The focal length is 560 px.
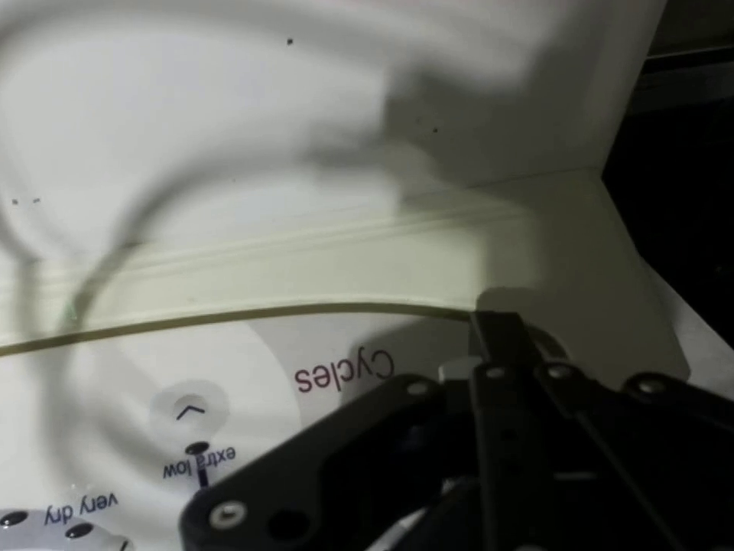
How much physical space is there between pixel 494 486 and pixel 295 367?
98 mm

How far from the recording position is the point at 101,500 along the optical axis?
0.150 meters

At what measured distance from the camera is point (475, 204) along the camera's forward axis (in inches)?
8.16

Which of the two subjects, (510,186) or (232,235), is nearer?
(232,235)

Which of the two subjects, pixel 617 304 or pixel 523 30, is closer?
pixel 523 30

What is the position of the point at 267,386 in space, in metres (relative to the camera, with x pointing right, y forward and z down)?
(-0.029, 0.168, 0.033)

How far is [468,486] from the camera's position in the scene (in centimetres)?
9.4

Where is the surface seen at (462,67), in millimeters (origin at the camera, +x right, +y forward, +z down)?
(30, 175, -65)

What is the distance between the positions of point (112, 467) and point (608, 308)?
16.3 cm

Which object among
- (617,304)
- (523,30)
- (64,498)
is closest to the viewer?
(64,498)

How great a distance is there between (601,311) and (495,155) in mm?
67

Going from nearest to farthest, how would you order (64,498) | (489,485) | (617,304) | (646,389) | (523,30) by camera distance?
(489,485) → (646,389) → (64,498) → (523,30) → (617,304)

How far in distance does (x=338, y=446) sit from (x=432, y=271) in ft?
0.332

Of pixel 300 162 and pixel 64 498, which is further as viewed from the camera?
pixel 300 162

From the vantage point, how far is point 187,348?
0.169m

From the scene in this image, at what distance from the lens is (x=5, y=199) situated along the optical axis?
0.160 m

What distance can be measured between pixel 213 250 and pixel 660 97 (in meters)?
1.305

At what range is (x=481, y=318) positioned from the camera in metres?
0.158

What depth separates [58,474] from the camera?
0.151 meters

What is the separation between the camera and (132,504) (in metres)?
0.151

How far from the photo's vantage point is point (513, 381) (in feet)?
0.400

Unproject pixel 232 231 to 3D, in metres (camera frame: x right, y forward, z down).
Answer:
(-0.044, 0.189, -0.015)

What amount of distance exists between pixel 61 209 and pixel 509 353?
0.132 metres
